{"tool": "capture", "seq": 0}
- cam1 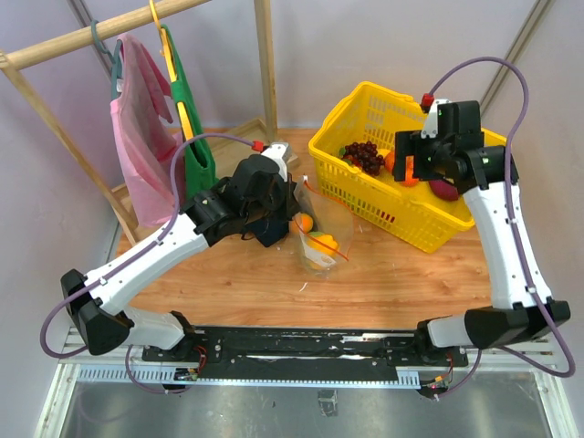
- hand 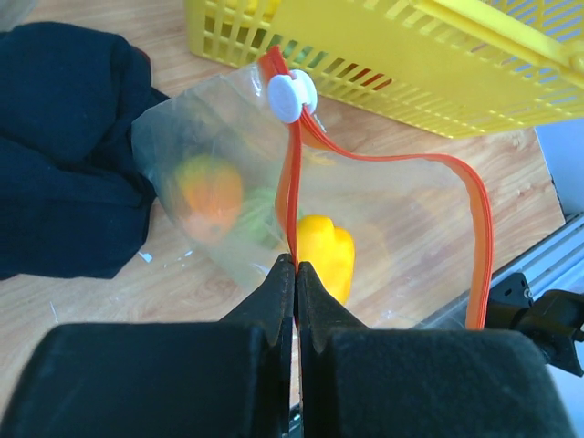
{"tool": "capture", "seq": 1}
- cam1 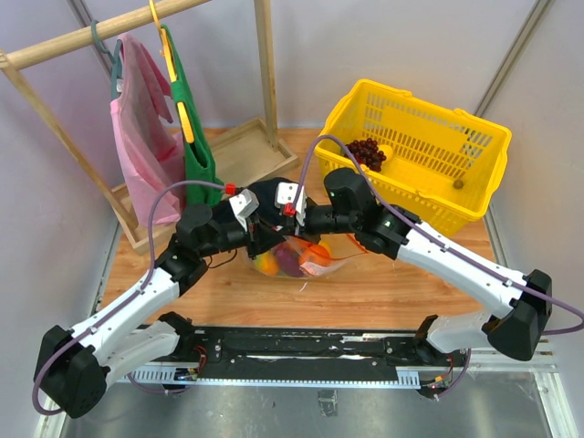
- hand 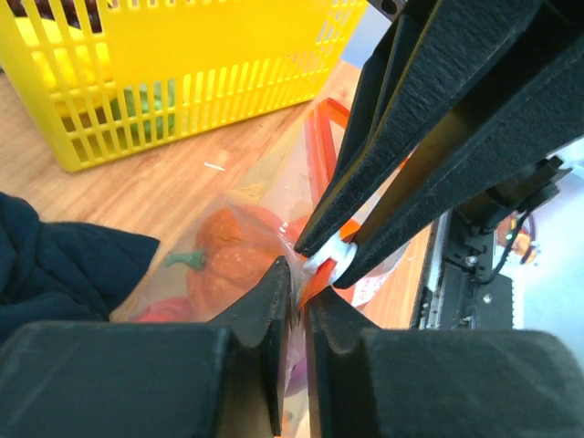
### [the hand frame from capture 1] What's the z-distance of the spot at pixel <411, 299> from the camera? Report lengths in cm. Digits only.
41.8

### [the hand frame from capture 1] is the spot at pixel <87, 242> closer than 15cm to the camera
No

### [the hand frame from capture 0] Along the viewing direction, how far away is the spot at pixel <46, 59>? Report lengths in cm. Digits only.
26.1

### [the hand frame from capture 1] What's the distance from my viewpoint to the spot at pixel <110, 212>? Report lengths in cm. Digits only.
37.8

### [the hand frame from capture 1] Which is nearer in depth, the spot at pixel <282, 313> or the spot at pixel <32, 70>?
spot at pixel <282, 313>

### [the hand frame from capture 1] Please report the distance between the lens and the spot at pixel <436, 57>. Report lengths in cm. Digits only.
7.4

